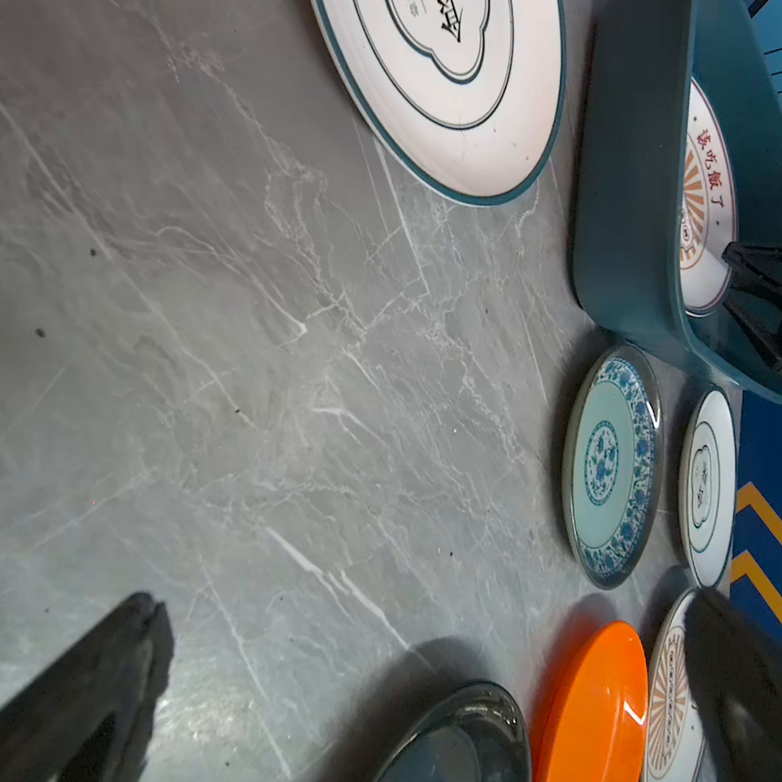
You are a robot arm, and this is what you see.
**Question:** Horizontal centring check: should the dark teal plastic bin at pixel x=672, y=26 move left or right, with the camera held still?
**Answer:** left

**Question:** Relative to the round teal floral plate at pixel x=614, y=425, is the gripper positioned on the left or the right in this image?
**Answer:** left

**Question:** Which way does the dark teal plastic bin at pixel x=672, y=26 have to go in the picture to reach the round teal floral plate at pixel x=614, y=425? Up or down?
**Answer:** down

